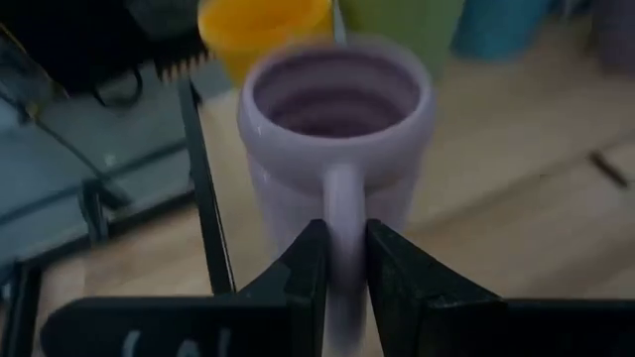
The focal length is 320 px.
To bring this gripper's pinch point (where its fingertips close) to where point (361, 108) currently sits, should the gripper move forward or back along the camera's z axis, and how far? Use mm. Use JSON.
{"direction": "forward", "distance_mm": 59}

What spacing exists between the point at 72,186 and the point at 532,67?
2.06 metres

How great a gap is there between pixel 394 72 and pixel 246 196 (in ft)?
0.48

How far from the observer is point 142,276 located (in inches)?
15.36

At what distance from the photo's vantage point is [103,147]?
5.911 ft

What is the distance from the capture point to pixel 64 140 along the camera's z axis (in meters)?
1.90

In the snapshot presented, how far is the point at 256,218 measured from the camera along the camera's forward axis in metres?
0.23

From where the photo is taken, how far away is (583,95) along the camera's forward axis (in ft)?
0.79

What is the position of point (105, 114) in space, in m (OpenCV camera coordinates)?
(-1.307, -0.411, 1.946)

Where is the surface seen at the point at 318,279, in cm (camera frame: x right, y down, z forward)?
(0.0, 2.1, 7.0)

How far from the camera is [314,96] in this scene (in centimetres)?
16.7

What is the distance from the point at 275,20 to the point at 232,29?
0.119 feet

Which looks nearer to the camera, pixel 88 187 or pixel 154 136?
pixel 88 187

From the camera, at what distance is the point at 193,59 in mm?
2071

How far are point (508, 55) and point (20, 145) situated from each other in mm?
2610

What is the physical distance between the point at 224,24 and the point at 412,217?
185mm

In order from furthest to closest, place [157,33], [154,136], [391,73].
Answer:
[157,33] → [154,136] → [391,73]

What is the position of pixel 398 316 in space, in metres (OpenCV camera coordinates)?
(0.017, 0.030, 0.071)

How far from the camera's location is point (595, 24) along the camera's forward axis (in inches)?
9.93

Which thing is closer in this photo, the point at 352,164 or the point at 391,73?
the point at 352,164

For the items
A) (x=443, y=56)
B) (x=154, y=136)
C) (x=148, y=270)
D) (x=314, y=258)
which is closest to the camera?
(x=314, y=258)

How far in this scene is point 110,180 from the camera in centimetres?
165.2

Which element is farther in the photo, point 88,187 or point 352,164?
point 88,187

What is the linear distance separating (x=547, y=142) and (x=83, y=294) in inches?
20.05

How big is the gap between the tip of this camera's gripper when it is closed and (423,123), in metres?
0.05

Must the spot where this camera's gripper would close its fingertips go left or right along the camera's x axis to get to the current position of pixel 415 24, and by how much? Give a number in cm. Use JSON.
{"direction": "right", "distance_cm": 4.9}

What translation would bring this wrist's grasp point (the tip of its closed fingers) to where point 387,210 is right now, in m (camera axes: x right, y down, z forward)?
(0.018, -0.007, 0.024)
